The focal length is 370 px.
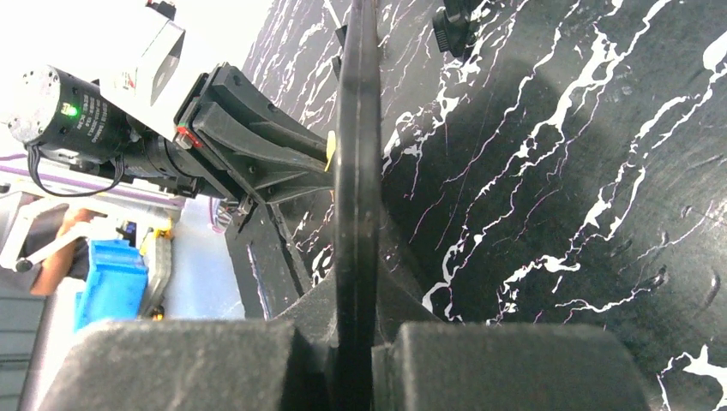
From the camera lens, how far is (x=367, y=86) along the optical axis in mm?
69

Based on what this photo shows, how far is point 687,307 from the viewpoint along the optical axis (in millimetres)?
176

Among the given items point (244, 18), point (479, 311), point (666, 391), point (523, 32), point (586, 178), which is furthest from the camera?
point (244, 18)

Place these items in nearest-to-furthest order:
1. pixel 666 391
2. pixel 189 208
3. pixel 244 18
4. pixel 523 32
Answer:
pixel 666 391, pixel 523 32, pixel 244 18, pixel 189 208

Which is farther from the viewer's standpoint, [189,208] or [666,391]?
[189,208]

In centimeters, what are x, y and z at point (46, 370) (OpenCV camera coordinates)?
(-157.7, 80.1, 182.7)

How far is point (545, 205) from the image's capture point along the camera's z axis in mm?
239

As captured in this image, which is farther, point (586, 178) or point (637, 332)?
point (586, 178)

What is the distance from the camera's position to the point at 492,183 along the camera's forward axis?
10.70 inches

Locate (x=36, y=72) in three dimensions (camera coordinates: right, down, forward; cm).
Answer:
(-21.8, -9.1, 24.5)

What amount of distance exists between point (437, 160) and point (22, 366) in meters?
2.672

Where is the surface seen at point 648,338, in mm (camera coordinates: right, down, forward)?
(143, 65, 184)

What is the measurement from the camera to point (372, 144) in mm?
65

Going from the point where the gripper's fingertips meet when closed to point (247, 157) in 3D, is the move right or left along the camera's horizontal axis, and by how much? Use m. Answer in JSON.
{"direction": "left", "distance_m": 0.082}

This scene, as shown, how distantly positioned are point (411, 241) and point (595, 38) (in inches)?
7.63

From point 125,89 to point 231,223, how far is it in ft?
1.472

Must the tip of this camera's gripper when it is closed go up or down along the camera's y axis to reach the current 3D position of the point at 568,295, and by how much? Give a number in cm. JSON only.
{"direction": "down", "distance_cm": 3.3}

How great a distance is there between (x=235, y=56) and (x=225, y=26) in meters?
0.060

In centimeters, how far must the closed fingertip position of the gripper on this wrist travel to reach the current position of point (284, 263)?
34.7

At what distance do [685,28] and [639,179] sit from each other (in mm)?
85

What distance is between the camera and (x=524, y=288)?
237 millimetres

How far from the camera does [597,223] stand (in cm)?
21.3

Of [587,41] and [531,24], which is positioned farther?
[531,24]

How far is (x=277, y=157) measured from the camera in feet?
0.904

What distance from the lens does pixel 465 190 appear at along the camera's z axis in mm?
289

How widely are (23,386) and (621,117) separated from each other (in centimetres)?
276.8

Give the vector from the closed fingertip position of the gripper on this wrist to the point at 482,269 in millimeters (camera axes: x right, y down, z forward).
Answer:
(91, 25, 114)
